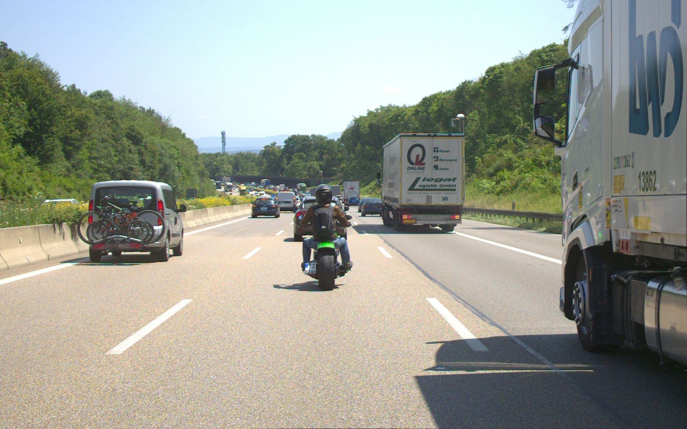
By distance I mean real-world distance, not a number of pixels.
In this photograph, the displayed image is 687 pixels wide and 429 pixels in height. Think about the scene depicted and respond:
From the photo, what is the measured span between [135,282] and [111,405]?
11.8 m

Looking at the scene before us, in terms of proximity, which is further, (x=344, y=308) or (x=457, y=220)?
(x=457, y=220)

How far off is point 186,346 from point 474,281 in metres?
9.66

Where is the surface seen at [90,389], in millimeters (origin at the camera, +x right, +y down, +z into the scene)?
(-1898, 1347, 9283)

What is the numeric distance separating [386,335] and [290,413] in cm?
456

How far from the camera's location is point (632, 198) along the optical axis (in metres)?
9.98

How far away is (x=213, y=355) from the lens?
443 inches

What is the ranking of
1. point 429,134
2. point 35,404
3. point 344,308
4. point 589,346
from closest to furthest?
point 35,404
point 589,346
point 344,308
point 429,134

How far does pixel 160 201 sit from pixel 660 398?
18.7 m

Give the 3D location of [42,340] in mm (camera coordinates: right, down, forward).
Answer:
(-3014, 1311, 12360)

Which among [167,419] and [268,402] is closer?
[167,419]

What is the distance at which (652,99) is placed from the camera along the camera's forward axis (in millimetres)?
9161

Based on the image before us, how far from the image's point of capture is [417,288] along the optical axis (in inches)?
760

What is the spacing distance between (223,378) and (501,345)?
341 cm

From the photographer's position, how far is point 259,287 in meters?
19.5

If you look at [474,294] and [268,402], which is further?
[474,294]

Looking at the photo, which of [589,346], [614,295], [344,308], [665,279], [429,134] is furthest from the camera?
[429,134]

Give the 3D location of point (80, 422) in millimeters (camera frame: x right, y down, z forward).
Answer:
(-1699, 1377, 7983)

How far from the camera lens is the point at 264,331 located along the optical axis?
13.1m

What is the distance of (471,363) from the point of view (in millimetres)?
10838

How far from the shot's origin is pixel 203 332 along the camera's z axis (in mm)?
13054

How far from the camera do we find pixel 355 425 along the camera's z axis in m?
7.89

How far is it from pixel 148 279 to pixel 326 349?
1003 centimetres
